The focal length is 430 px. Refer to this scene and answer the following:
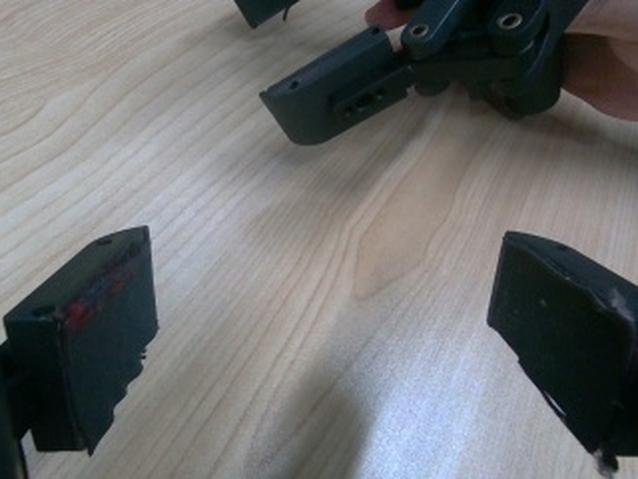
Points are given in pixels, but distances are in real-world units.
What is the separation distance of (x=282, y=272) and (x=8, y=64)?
0.13 m

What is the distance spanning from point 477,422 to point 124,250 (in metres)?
0.11

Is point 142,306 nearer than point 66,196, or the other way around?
point 142,306

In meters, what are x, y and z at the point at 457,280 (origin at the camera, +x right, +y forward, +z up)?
(0.049, 0.159, -0.015)

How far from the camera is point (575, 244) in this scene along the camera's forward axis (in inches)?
7.44

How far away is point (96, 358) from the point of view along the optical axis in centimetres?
6.3

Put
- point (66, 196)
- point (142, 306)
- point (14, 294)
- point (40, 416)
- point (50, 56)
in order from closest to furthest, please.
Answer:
point (40, 416)
point (142, 306)
point (14, 294)
point (66, 196)
point (50, 56)

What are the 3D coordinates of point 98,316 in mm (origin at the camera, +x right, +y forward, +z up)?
(-33, 63, -12)

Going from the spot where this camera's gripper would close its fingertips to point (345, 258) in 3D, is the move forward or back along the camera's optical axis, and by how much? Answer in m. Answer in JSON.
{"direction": "forward", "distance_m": 0.037}

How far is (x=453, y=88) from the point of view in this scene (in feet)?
0.76

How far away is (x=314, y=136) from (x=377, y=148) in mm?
57

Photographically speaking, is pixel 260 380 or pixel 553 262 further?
pixel 260 380

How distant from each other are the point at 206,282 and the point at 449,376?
8.0 cm

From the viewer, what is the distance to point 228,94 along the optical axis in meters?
0.18

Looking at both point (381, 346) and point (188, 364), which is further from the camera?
point (381, 346)

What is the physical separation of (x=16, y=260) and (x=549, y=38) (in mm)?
159

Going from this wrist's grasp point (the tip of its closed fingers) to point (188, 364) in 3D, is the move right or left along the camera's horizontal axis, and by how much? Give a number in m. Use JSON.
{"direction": "left", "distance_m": 0.036}

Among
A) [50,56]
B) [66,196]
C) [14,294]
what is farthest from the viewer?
[50,56]

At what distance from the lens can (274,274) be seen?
13.9 centimetres

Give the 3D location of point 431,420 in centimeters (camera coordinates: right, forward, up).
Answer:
(3.2, 12.7, -5.2)

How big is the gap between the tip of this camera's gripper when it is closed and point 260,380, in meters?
0.04

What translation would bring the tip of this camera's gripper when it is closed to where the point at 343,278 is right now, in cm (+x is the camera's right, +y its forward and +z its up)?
(0.8, 3.2, -0.5)

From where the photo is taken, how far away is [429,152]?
195mm

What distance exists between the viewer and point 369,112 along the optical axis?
5.25 inches

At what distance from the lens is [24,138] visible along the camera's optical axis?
139 millimetres

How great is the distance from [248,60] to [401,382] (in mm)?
152

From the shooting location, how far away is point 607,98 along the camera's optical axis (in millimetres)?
192
